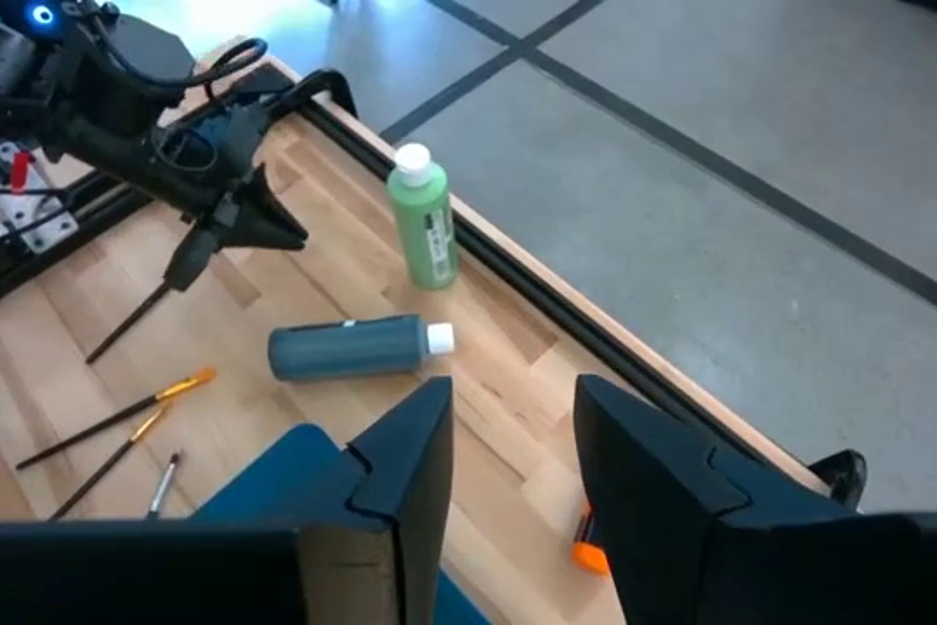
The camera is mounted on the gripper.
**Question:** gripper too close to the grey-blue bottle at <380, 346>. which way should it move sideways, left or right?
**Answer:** Right

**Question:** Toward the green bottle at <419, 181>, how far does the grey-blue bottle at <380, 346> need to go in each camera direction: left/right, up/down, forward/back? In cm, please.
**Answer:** 3.6 cm right, then 13.7 cm up, then 3.0 cm back

